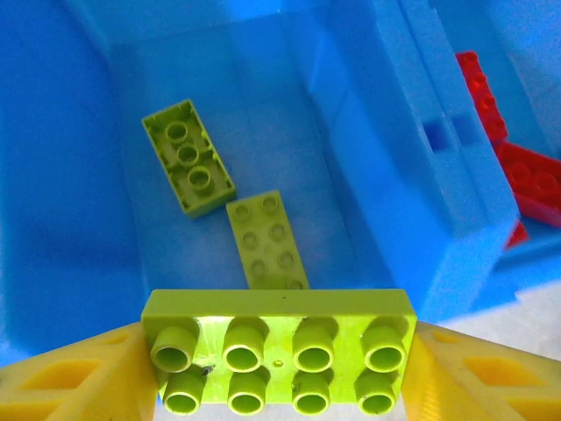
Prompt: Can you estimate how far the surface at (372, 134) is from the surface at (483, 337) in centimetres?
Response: 14.7 centimeters.

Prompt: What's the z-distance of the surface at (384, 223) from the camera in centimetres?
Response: 15.5 centimeters.

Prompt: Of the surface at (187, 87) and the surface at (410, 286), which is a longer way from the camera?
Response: The surface at (187, 87).

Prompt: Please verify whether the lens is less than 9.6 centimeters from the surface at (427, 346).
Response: Yes.

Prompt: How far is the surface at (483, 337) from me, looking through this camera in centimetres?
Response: 20.4 centimeters.

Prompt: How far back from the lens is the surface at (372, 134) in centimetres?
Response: 14.7 centimeters.

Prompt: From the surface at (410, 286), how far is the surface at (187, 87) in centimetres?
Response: 18.8 centimeters.

